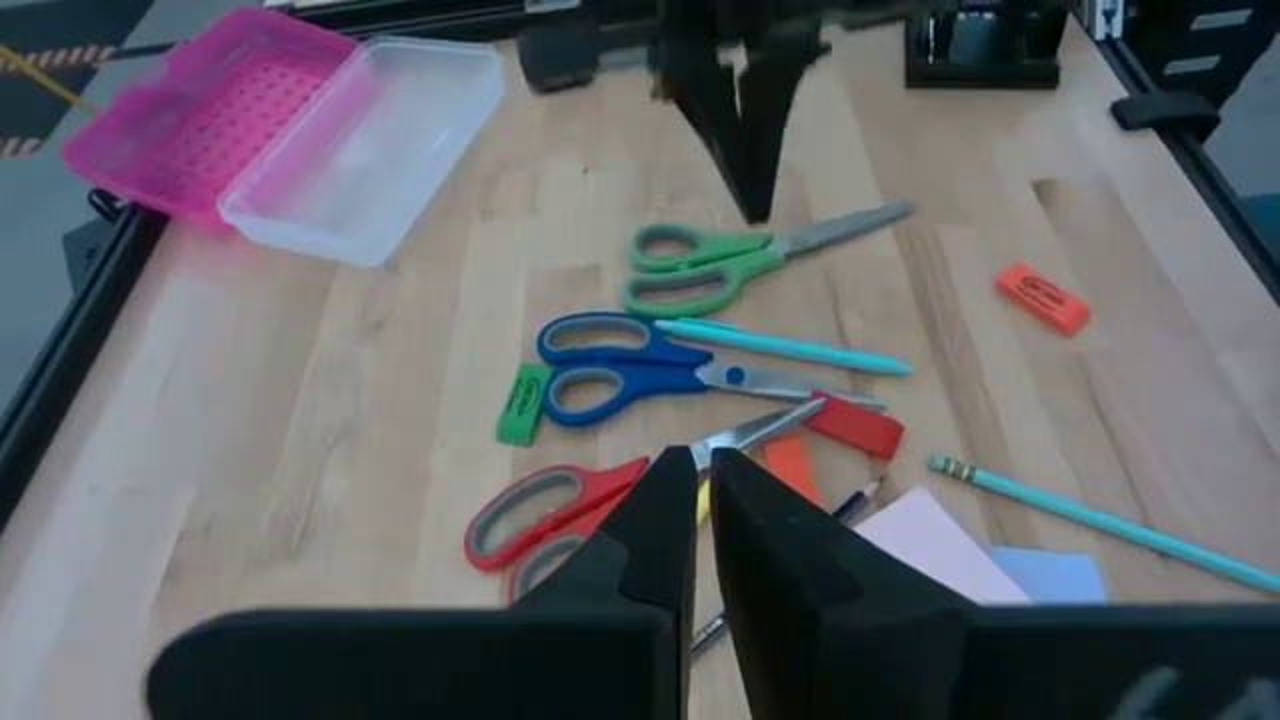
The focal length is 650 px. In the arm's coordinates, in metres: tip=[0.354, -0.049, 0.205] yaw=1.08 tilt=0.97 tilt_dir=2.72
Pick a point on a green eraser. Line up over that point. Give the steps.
Green eraser: pixel (523, 407)
Where the gripper would land: (723, 690)
Error right in the image ≈ -0.101 m
Error up in the image ≈ 0.144 m
Image right, in the arm's axes = (cos(yaw), sin(yaw)) = (cos(1.08), sin(1.08)) = (0.471, 0.882)
Image up, in the arm's axes = (-sin(yaw), cos(yaw)) = (-0.882, 0.471)
Move = error right * image right + error up * image up = -0.101 * (0.471, 0.882) + 0.144 * (-0.882, 0.471) = (-0.175, -0.021) m
Goal = tip + move = (0.354, -0.049) + (-0.175, -0.021) = (0.179, -0.070) m
Length of the move = sqrt((-0.175)^2 + (-0.021)^2) = 0.176 m
Lined up to begin with (within 0.02 m)? 0.176 >= 0.02, so no
